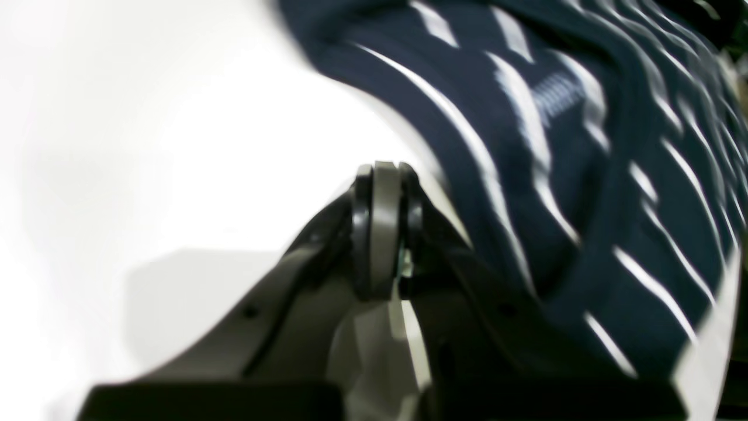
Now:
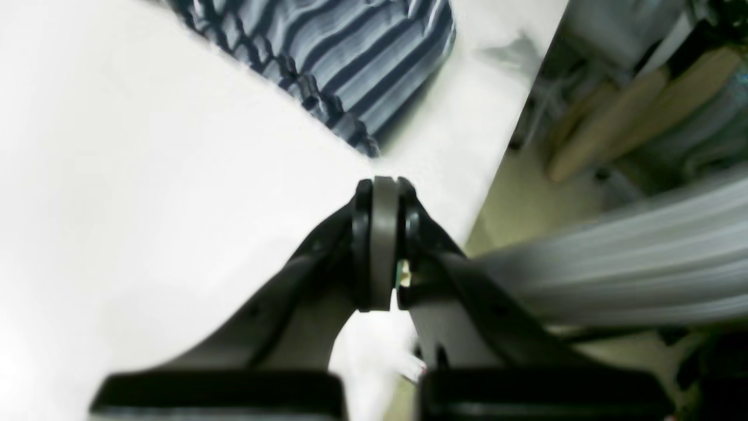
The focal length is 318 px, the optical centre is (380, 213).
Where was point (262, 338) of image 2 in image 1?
on the gripper
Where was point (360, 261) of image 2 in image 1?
on the gripper
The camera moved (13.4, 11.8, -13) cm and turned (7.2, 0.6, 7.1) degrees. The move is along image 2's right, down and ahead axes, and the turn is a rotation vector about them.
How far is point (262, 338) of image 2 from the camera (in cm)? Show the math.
Same point in image 1: it moves with the camera, so can't triangulate
Estimated depth ≈ 5.7 cm
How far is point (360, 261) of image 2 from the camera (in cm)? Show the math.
Same point in image 1: it moves with the camera, so can't triangulate
Estimated depth ≈ 9.6 cm
